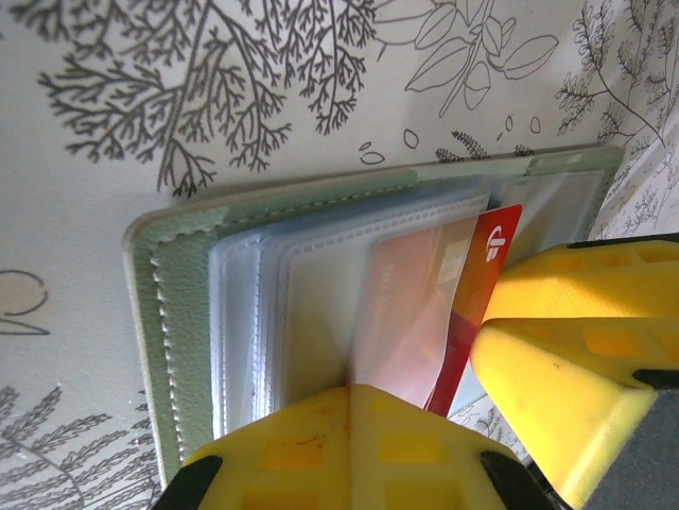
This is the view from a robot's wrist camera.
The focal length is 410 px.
[INFO] the surface at (494, 321)/the surface at (283, 471) closer to camera: the surface at (283, 471)
[INFO] the surface at (140, 440) ↔ the surface at (283, 471) distance: 1.5 in
[INFO] depth at the surface at (303, 154): 2.8 in
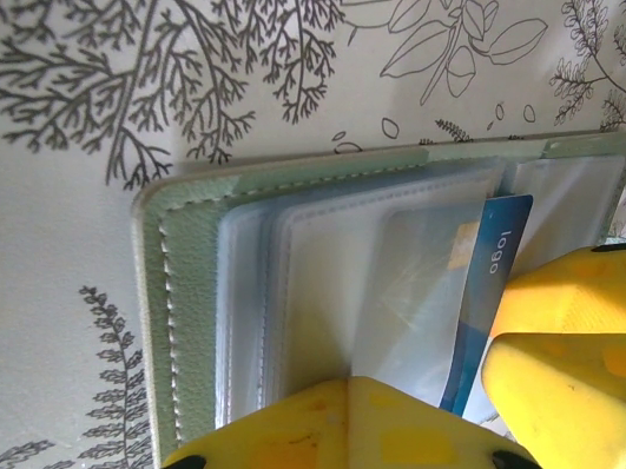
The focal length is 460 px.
[INFO] the surface at (396, 169)/the surface at (120, 211) closer to camera: the surface at (120, 211)
[INFO] the surface at (120, 211) ↔ the surface at (396, 169) distance: 2.0 in
[INFO] depth at the surface at (535, 18): 3.9 in
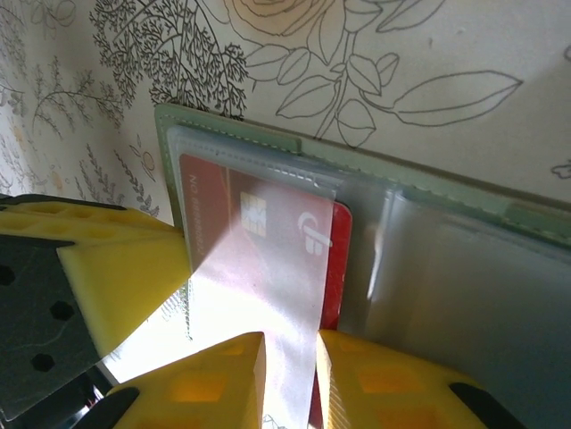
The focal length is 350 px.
[INFO] the surface at (471, 189)/the surface at (138, 83) closer to camera: the surface at (471, 189)
[INFO] the surface at (328, 109) ↔ the surface at (318, 191) distance: 0.7 in
[INFO] depth at the surface at (328, 109): 3.0 in
